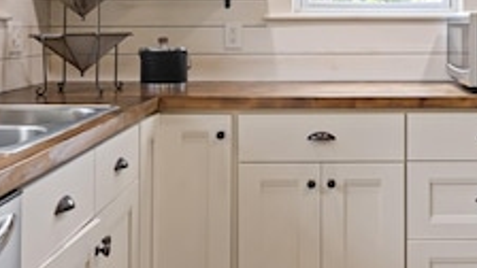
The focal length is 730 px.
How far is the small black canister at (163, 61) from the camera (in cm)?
280.2
